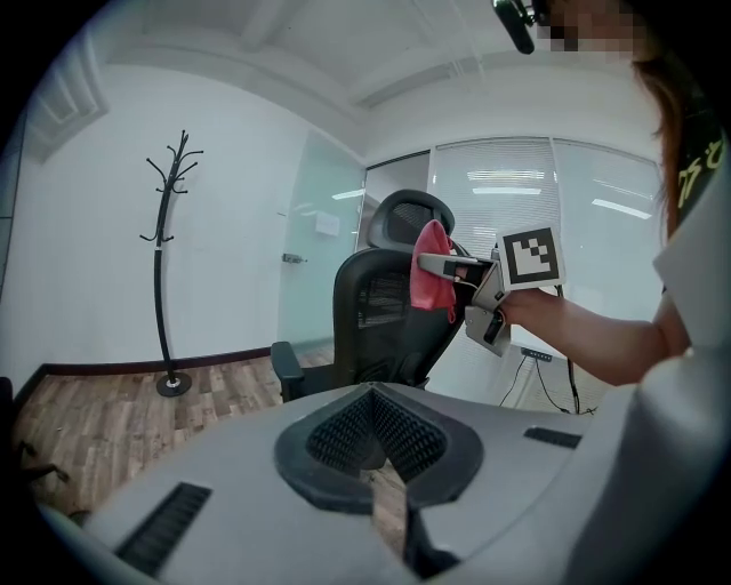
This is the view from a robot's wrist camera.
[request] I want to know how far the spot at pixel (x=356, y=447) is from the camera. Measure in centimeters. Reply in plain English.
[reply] It's 8 centimeters away.
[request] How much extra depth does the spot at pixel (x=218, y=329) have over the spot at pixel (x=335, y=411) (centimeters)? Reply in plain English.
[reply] The spot at pixel (x=218, y=329) is farther by 112 centimeters.
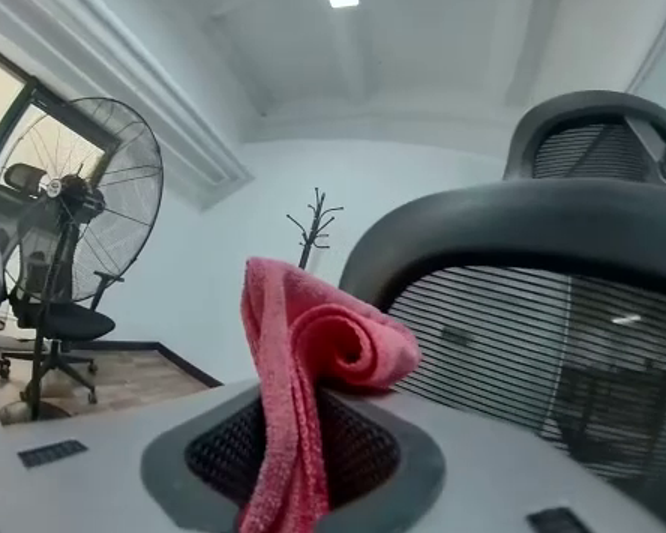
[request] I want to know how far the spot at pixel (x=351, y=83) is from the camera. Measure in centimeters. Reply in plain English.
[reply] It's 207 centimeters away.
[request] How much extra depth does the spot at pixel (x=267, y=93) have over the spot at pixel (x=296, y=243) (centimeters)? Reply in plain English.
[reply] The spot at pixel (x=267, y=93) is farther by 60 centimeters.
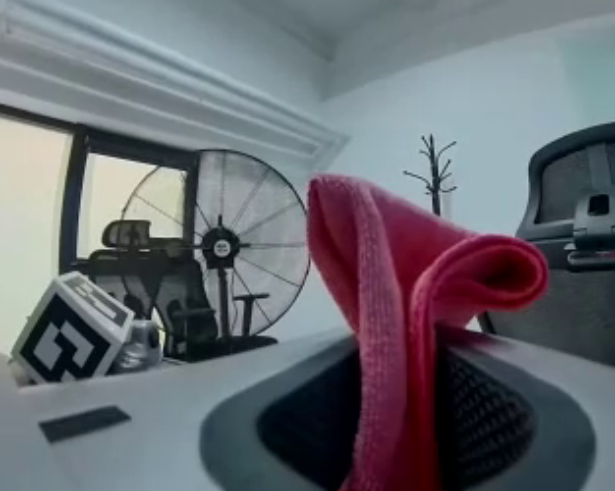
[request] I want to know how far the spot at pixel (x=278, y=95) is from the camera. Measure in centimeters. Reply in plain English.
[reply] It's 256 centimeters away.
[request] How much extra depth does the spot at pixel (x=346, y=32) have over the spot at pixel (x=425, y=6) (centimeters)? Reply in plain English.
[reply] The spot at pixel (x=346, y=32) is farther by 69 centimeters.
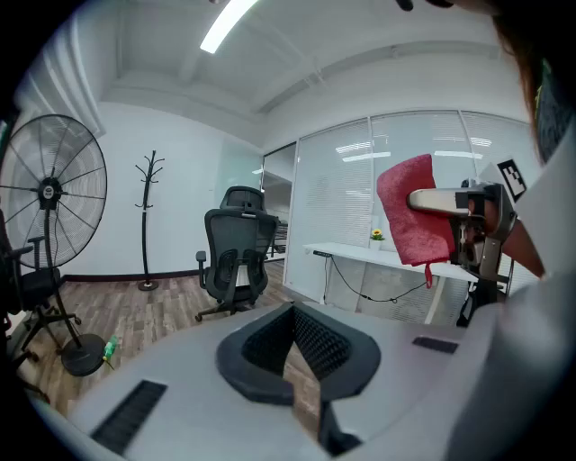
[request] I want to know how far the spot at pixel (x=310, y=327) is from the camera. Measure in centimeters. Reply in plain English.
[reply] It's 8 centimeters away.
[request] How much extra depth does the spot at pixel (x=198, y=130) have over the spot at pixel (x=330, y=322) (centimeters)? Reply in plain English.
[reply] The spot at pixel (x=198, y=130) is farther by 159 centimeters.
